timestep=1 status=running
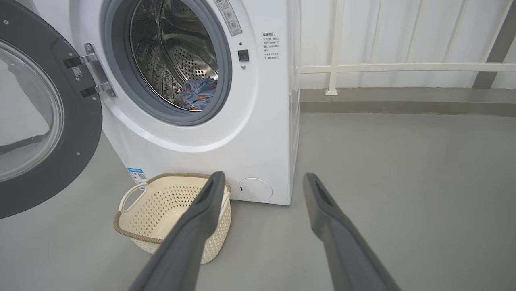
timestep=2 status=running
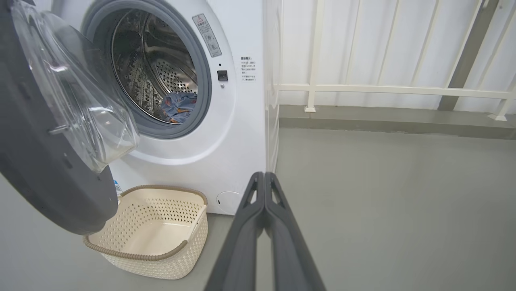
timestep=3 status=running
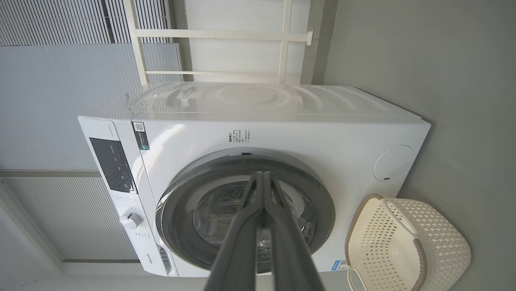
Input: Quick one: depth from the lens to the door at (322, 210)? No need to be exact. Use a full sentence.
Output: The camera sees the door at (322, 210) at a depth of 470 millimeters.
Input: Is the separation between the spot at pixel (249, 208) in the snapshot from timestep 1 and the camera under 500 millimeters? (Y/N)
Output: N
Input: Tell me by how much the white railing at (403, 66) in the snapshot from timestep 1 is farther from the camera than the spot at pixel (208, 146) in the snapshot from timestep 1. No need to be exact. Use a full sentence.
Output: The depth of the white railing at (403, 66) in the snapshot from timestep 1 minus the depth of the spot at pixel (208, 146) in the snapshot from timestep 1 comes out to 379 millimeters.
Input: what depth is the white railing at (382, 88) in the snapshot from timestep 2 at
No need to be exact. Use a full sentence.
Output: Looking through the camera, the white railing at (382, 88) in the snapshot from timestep 2 is about 1011 millimeters away.
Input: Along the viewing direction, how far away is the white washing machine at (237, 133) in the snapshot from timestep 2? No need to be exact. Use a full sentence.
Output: The distance between the lens and the white washing machine at (237, 133) in the snapshot from timestep 2 is 463 millimeters.
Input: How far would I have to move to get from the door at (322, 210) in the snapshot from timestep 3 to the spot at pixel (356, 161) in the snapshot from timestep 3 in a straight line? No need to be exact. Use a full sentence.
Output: From the door at (322, 210) in the snapshot from timestep 3 to the spot at pixel (356, 161) in the snapshot from timestep 3 it is 139 millimeters.
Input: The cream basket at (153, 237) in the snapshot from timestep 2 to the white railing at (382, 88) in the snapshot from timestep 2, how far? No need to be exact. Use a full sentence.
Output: The distance separating the cream basket at (153, 237) in the snapshot from timestep 2 and the white railing at (382, 88) in the snapshot from timestep 2 is roughly 1192 millimeters.
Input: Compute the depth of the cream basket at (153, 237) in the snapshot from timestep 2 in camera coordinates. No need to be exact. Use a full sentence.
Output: The distance between the lens and the cream basket at (153, 237) in the snapshot from timestep 2 is 589 millimeters.
